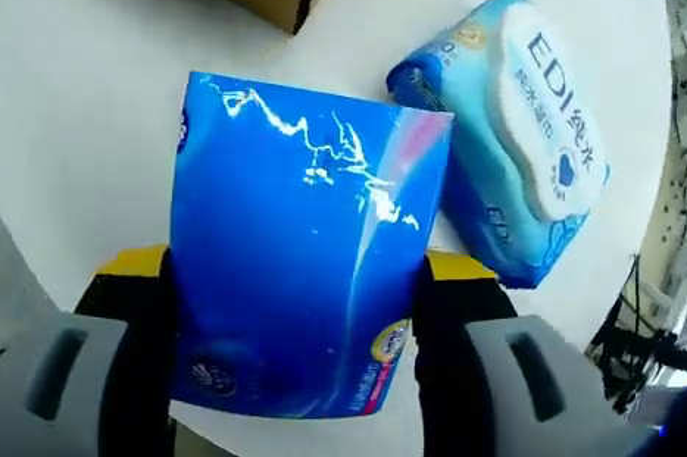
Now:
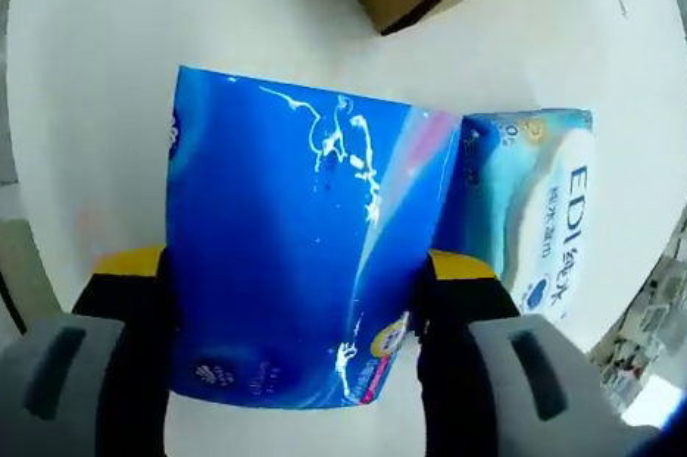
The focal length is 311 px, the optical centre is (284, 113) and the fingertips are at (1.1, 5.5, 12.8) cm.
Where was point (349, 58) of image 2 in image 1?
[272, 66]
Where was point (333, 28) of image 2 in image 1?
[244, 51]
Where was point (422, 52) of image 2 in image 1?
[338, 28]
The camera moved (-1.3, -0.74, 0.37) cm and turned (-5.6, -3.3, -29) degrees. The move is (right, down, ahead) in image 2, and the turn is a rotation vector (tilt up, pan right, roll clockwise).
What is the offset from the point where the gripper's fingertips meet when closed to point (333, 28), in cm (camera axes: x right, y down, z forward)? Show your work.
In image 1: (244, 51)
Lens distortion: small
Corrected for the turn = (244, 51) rotated by (5.6, 3.3, 29) degrees = (304, 13)
Shift in x = 304 - 333 = -29 px
Pixels from centre = 304 - 284 = 20 px
Depth = (focal length * move right - pixels from centre * move ahead) / shift = (311 * (-1.3) - 20 * 0.37) / (-29) = (-404.3 - 7.4) / (-29) = -411.7 / (-29) = 14.2 cm
Right of the camera = (x - centre x) * depth / focal length = (333 - 284) * 14.2 / 311 = 2.2 cm
Down from the camera = (y - centre y) * depth / focal length = (28 - 113) * 14.2 / 311 = -3.9 cm
Offset = (right, down, depth) - fingertips = (2.2, -3.9, 14.2) - (1.1, 5.5, 12.8) = (1.1, -9.4, 1.4) cm
Between the fingers? no
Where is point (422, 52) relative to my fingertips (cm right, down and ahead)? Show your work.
In image 1: (338, 28)
Lens distortion: too large to triangulate
Depth ~ 14.7 cm
Right of the camera ~ 7.1 cm
Down from the camera ~ -3.2 cm
Offset = (right, down, depth) - fingertips = (7.1, -3.2, 14.7) - (1.1, 5.5, 12.8) = (6.0, -8.7, 1.9) cm
Between the fingers? no
